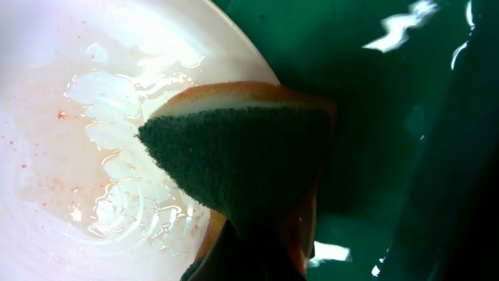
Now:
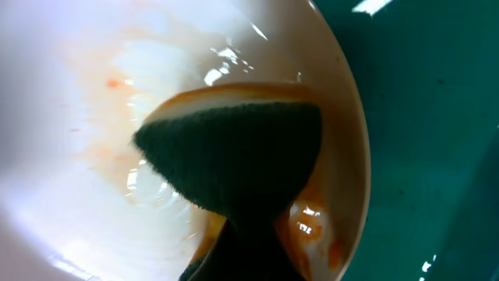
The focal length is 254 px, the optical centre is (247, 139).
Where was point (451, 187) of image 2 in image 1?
[391, 215]
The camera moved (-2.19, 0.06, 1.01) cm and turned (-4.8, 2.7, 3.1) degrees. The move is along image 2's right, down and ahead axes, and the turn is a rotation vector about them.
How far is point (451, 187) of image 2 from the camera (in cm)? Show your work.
Same point in image 1: (391, 215)
Lens distortion: small
With the camera's turn undone = (391, 215) rotated by (4.8, -2.7, -3.1) degrees = (376, 184)
Disparity in x = 376 − 451 = -75 px
Pixels from centre = 376 − 247 = 129 px
Depth = (focal length × move right − pixels from centre × move ahead) ÷ disparity = (254 × (-2.19) − 129 × 1.01) ÷ (-75) = (-556.26 − 130.29) ÷ (-75) = -686.55 ÷ (-75) = 9.2 cm
